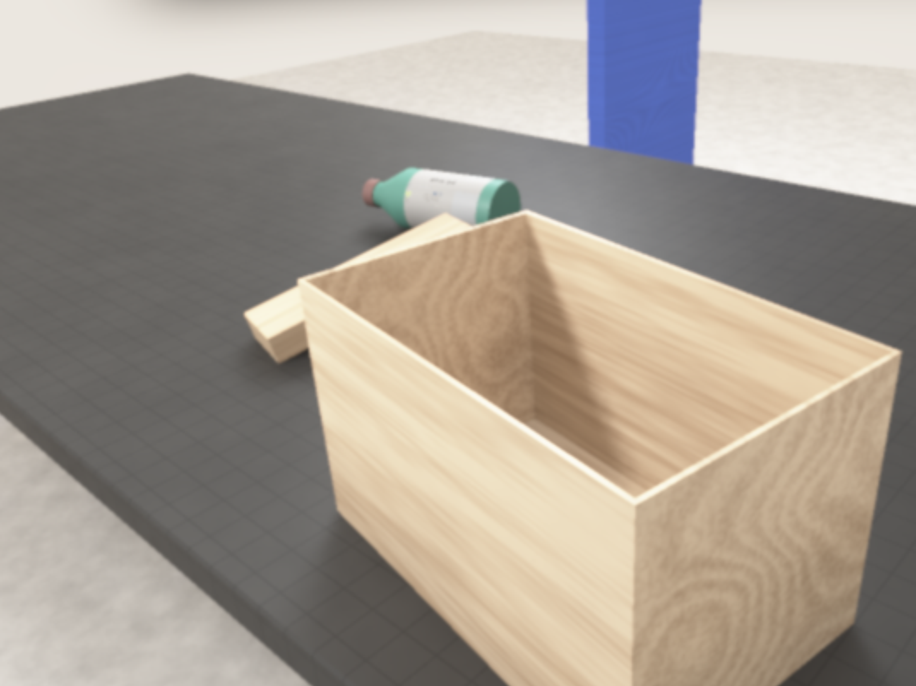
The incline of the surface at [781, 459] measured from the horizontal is 90 deg.
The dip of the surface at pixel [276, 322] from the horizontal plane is 12 deg.
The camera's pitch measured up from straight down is 63 deg.
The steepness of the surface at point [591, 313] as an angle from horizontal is 90 deg.
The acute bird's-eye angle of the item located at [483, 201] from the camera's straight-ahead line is 54 deg.
